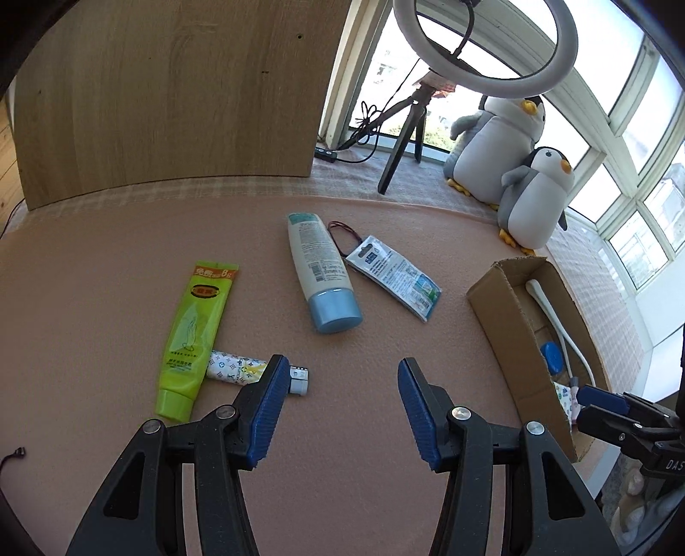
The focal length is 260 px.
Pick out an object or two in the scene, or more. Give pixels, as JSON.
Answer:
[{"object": "lighter", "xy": [257, 373]}]

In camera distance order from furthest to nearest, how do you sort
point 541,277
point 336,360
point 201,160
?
1. point 541,277
2. point 201,160
3. point 336,360

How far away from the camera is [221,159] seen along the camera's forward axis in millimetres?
300

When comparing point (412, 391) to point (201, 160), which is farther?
point (201, 160)

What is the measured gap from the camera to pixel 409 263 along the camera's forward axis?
0.302 metres

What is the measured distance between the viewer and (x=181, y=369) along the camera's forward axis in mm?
164

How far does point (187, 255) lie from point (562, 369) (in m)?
0.516

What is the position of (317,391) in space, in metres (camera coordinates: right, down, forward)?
(-0.022, 0.081, 0.203)

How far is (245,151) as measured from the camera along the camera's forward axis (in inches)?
11.95

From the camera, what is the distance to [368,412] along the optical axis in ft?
0.671

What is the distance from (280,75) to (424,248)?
0.297 m

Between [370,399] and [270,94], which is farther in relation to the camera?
[270,94]

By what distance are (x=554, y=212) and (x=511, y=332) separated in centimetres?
29.3

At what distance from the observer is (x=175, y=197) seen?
0.914 ft

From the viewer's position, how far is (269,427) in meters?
0.081

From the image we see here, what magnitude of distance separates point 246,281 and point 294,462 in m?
0.168

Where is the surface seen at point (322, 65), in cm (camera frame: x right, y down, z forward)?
(-2.7, -28.5, 24.0)

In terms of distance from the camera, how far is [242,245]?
0.264 metres
